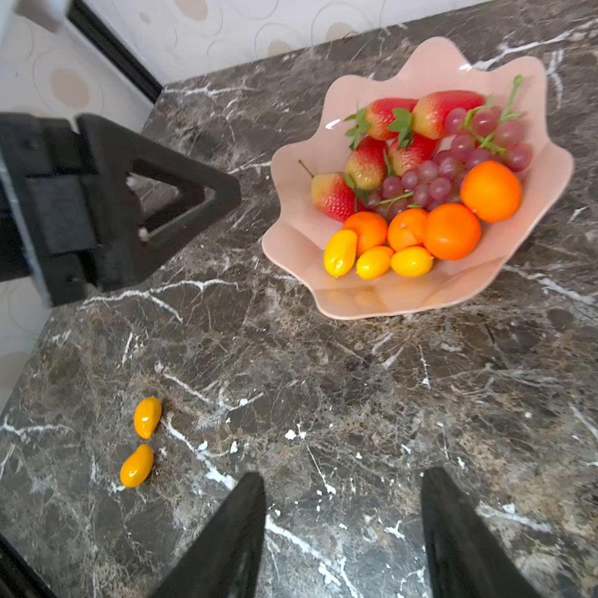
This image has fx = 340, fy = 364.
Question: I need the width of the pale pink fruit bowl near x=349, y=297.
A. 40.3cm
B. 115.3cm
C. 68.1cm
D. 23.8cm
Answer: D

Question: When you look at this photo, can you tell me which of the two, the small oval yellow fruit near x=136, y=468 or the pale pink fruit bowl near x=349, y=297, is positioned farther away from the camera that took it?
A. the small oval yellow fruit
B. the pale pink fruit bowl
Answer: A

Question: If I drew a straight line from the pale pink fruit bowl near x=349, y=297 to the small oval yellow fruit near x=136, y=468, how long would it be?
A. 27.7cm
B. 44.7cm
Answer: A

